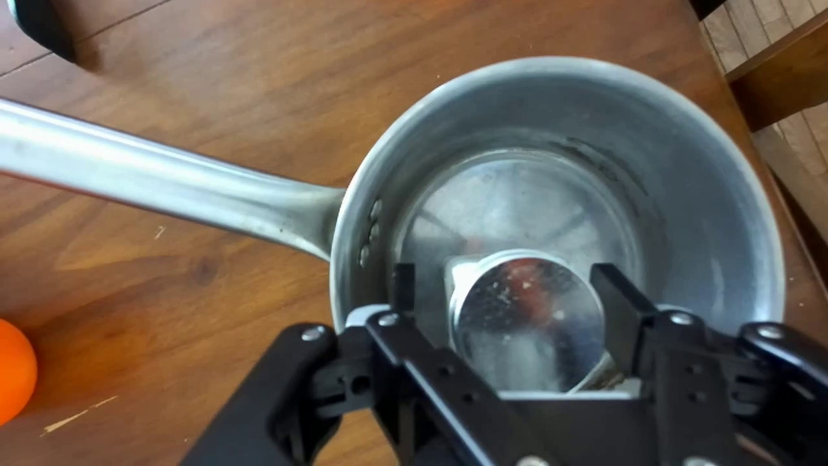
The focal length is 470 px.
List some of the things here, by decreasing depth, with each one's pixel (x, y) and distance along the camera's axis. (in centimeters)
- wooden chair: [790, 76], 24.0 cm
- orange ball: [18, 371], 23.5 cm
- metal saucepan: [582, 163], 23.2 cm

